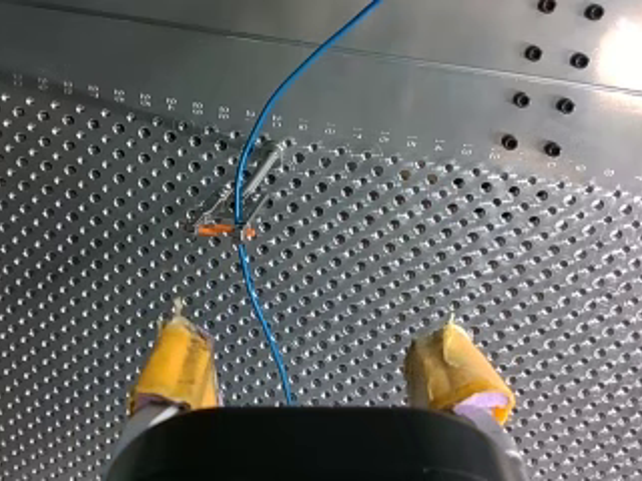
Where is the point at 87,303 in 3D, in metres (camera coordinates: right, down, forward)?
(-0.205, 0.055, 0.525)

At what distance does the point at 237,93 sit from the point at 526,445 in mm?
387

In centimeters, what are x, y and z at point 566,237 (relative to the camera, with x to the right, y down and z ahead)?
(18.3, -0.2, 45.7)

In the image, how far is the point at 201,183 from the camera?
0.471 meters

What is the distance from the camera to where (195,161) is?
1.525 feet

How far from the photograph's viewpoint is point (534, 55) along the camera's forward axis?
0.412m

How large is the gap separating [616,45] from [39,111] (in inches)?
16.30

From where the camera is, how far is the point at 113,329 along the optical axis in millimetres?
532

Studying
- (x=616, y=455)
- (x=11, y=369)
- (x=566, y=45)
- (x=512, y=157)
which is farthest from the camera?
(x=11, y=369)

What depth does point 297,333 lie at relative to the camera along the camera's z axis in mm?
514

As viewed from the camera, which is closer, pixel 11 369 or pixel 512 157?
pixel 512 157

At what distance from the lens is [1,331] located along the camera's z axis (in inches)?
21.51

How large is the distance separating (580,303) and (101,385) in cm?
42.5

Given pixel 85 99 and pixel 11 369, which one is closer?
pixel 85 99

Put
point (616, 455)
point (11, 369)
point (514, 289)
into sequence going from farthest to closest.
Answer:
1. point (11, 369)
2. point (616, 455)
3. point (514, 289)

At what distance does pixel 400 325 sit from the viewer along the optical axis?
0.500 meters

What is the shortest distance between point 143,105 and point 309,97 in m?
0.126

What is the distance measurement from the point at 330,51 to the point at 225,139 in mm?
101

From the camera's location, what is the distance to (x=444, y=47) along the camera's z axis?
416 mm

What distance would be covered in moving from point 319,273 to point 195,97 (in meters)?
0.167

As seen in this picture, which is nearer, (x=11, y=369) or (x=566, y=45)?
(x=566, y=45)

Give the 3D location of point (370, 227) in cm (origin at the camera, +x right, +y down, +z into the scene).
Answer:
(3.8, -1.0, 47.1)

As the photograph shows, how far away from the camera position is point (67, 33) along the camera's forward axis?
438mm
